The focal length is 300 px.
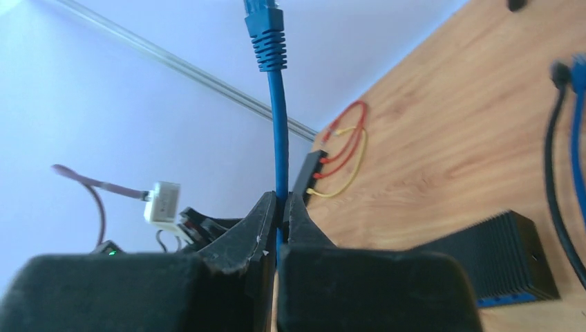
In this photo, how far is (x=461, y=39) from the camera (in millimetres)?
480

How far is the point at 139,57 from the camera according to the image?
2.918 ft

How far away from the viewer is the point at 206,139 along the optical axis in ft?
2.93

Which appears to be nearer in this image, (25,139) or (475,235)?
(475,235)

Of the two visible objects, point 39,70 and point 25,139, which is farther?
point 39,70

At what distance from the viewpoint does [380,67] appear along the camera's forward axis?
2.325ft

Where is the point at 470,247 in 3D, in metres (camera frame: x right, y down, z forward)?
(0.165, 0.076, 0.268)

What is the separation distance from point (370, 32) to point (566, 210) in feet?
1.72

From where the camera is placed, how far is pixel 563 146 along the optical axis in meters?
0.26

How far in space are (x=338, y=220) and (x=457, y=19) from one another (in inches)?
16.65

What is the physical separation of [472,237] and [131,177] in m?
0.78

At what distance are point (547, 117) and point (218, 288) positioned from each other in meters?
0.36

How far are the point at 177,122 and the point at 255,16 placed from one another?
2.730 ft

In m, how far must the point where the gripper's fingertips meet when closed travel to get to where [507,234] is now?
0.21

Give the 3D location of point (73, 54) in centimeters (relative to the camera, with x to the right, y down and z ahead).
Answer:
(-59.8, -30.2, 81.1)

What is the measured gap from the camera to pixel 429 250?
30.9cm

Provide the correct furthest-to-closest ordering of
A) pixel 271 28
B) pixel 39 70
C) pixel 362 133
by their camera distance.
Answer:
pixel 39 70 > pixel 362 133 > pixel 271 28

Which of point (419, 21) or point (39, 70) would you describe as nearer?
point (419, 21)

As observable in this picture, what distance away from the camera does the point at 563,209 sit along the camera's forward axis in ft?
0.78

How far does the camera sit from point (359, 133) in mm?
670

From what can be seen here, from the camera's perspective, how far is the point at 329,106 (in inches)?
35.00

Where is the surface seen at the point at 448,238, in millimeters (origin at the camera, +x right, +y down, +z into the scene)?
(160, 74, 296)

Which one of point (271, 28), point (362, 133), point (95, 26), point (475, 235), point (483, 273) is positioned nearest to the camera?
point (271, 28)

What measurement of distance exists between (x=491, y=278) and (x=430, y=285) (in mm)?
268

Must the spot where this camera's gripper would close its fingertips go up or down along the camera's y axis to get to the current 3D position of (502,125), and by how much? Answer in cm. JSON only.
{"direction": "up", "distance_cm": 6.2}

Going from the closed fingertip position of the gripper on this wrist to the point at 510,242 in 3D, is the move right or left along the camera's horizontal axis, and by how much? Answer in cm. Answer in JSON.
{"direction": "right", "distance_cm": 18.5}

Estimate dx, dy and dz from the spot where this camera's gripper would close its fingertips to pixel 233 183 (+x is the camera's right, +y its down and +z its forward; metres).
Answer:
(-0.160, 0.039, 0.731)
